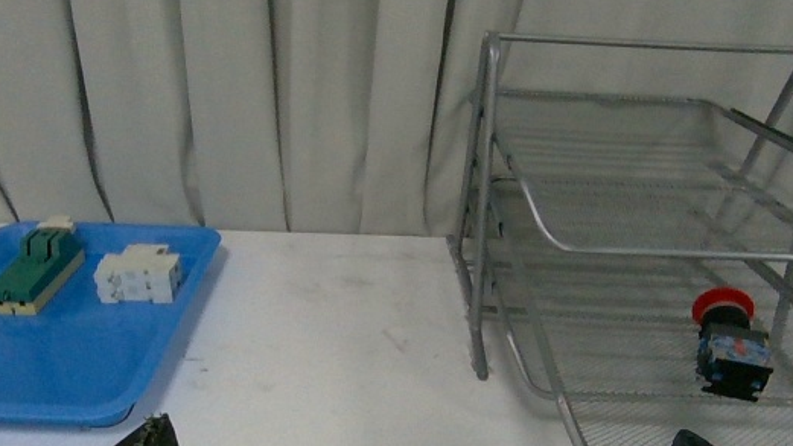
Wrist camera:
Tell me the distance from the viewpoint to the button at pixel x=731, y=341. The button at pixel x=731, y=341 sits about 38.4 centimeters away.
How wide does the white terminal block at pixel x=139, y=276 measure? The white terminal block at pixel x=139, y=276: about 8.7 centimeters.
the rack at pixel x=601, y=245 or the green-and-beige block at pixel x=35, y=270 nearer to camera The rack is closest.
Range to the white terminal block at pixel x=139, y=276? I'd estimate 62.0 centimeters.
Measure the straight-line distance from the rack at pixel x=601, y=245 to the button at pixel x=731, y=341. 10.0 centimeters or so.
